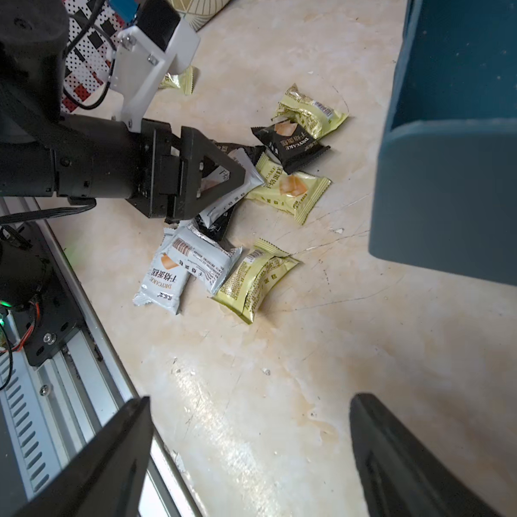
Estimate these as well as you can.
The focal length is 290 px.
> In normalised coordinates running from -1 at the left edge to +1 at the right edge, is the white packet at column 165, row 278's horizontal coordinate positive or negative?
Negative
> To push the white packet at column 165, row 278 toward the yellow cookie packet at column 320, row 119, should I put my hand on the right or left side of the white packet at column 165, row 278, as seen from the camera?
Left
